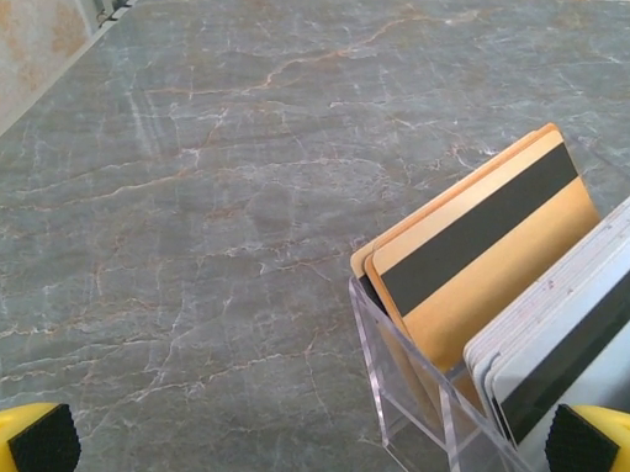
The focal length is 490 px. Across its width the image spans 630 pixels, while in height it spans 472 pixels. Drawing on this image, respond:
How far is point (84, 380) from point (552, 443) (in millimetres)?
158

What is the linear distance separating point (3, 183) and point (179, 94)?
0.12 metres

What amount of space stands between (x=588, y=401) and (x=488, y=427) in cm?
3.1

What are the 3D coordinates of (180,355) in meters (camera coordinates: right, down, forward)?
(-0.052, 0.046, 0.184)

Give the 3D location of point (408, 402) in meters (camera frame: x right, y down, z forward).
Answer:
(0.028, 0.049, 0.143)

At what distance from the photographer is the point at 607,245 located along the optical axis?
135mm

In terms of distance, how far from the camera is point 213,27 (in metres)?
0.38

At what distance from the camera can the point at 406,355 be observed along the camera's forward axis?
12.4 centimetres

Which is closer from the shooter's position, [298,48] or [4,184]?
[4,184]

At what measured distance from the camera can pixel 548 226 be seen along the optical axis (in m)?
0.15

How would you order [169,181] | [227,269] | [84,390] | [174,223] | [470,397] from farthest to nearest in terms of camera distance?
1. [169,181]
2. [174,223]
3. [227,269]
4. [84,390]
5. [470,397]

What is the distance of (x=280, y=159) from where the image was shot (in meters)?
0.27

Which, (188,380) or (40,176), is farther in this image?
(40,176)

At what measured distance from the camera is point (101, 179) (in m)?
0.26

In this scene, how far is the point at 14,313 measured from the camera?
199mm

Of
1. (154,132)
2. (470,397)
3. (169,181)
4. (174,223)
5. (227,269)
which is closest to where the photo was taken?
(470,397)

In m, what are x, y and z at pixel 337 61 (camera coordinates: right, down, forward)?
(0.015, -0.121, 0.340)

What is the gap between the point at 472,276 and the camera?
5.36 inches

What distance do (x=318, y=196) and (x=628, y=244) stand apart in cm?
14.0

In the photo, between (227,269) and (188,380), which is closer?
(188,380)

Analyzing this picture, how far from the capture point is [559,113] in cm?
28.8

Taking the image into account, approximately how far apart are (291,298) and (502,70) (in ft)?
0.74

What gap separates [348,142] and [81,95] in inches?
7.24
